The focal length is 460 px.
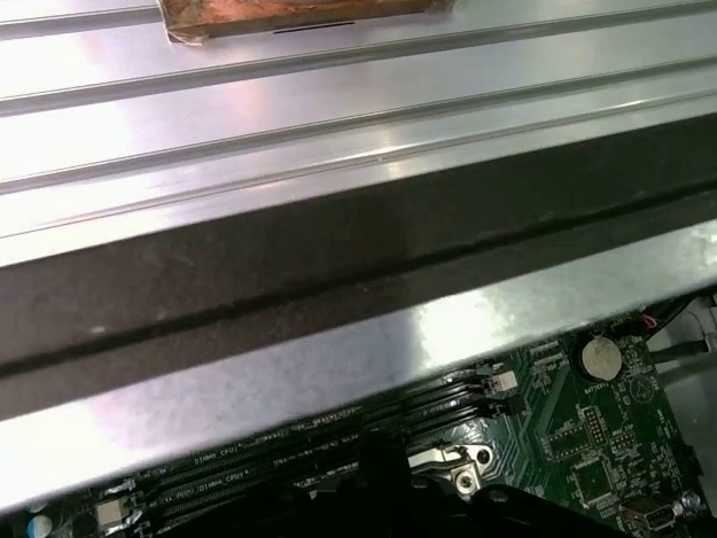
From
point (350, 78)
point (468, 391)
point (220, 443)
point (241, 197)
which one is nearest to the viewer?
point (220, 443)

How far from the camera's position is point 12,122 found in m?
0.199

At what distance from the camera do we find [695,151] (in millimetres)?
51

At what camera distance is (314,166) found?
0.225 meters

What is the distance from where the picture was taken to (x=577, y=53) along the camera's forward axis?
0.271m

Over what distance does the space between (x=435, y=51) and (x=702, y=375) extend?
224 millimetres

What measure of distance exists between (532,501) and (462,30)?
0.249m

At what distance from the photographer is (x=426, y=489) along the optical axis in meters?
0.108

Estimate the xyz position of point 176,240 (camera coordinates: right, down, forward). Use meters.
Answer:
(-0.015, -0.002, 0.038)

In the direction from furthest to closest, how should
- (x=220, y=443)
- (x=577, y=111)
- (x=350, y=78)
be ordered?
1. (x=577, y=111)
2. (x=350, y=78)
3. (x=220, y=443)

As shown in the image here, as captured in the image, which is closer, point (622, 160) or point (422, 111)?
point (622, 160)

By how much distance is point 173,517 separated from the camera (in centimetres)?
16.5

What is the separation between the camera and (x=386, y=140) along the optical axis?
0.236 meters

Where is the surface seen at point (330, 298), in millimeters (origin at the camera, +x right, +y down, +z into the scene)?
(-2, 3, 41)

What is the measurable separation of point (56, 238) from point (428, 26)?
22.0 cm

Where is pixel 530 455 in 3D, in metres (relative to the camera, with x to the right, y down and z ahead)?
(0.074, 0.081, 0.194)

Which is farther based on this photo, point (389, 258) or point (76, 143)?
point (76, 143)

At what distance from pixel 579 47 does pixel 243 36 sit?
196mm

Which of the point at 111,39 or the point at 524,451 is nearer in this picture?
the point at 524,451

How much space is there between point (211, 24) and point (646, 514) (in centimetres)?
29.8

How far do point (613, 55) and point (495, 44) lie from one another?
7.7 cm

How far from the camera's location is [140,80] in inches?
8.55

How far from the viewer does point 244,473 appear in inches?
6.78
